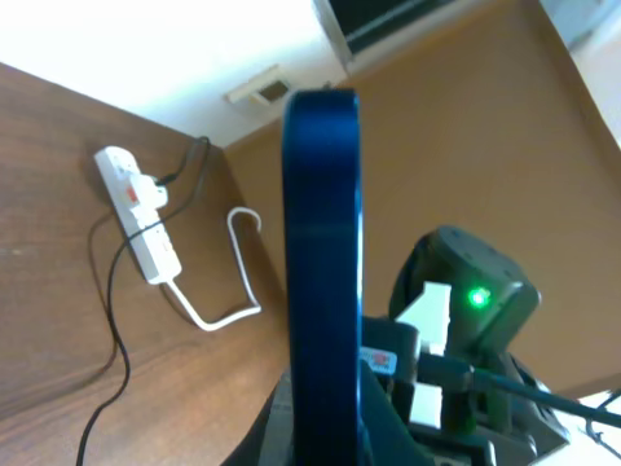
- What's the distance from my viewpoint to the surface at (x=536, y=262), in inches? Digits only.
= 32.9
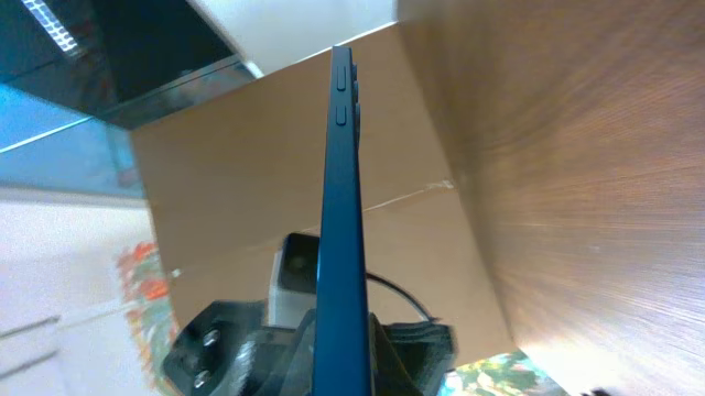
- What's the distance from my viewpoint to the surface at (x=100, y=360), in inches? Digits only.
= 103.2
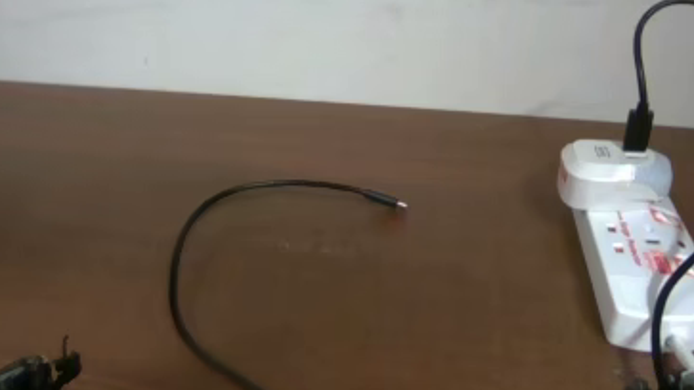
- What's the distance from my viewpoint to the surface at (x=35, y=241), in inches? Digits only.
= 17.6
